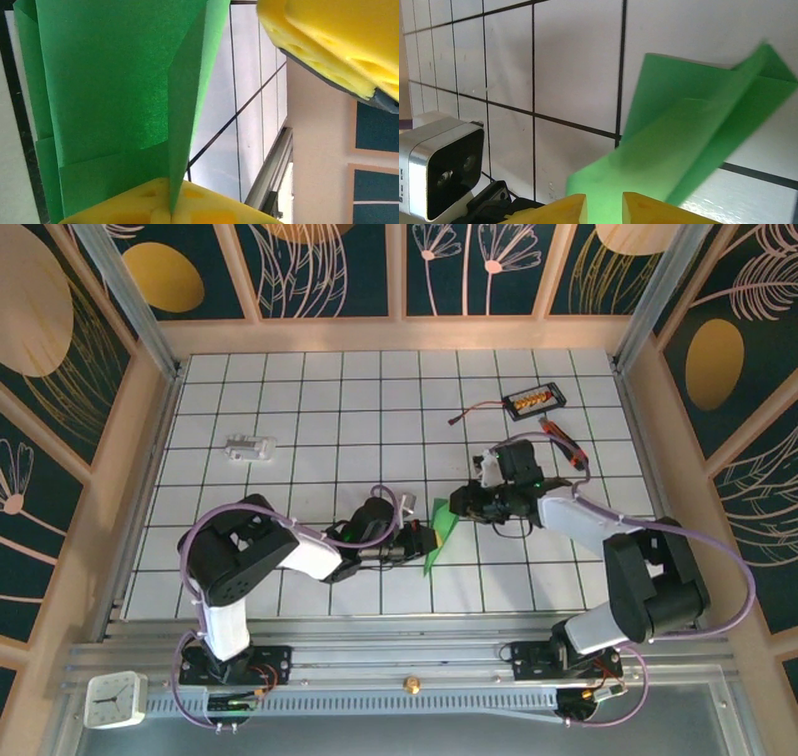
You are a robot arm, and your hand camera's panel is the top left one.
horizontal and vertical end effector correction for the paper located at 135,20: 10mm left; 50mm up
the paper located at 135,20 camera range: 96mm
